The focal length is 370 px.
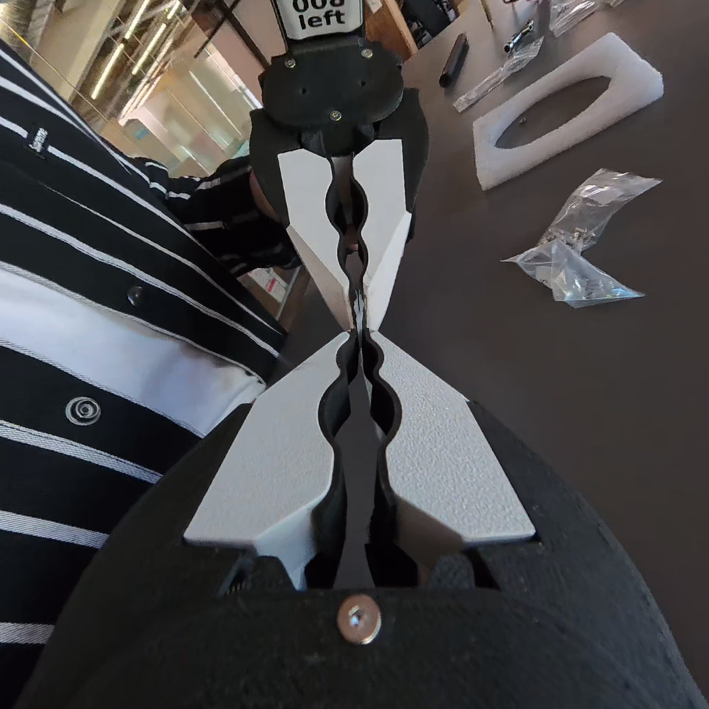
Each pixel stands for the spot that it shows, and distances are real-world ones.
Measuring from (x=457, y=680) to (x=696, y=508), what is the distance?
0.111 metres

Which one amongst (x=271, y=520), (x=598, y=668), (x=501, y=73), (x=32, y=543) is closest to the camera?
(x=598, y=668)

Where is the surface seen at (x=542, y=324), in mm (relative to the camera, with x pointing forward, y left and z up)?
(182, -95, 15)

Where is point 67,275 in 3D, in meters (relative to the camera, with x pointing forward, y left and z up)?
(0.211, 0.160, 0.044)

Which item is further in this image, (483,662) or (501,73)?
(501,73)

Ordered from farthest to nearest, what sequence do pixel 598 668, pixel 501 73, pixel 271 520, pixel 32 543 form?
1. pixel 501 73
2. pixel 32 543
3. pixel 271 520
4. pixel 598 668

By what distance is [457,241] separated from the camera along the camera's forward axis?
10.75 inches

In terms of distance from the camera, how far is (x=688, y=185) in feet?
0.578

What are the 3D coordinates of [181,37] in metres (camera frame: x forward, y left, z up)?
(3.390, 1.530, 2.813)

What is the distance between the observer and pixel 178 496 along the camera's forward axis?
0.072 metres

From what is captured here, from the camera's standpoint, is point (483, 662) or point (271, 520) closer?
point (483, 662)

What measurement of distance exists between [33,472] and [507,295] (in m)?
0.250

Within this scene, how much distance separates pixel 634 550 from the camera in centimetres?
10.9

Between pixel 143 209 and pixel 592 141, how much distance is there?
31.7 cm

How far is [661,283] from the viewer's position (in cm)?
15.5

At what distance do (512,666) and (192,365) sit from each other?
10.14 inches

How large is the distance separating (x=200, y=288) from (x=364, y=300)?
0.171m

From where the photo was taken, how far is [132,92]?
294.1 cm

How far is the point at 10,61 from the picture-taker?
254mm

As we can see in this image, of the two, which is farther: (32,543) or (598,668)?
(32,543)

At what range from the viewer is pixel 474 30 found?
0.613m

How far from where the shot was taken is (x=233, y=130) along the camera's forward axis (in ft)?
11.629
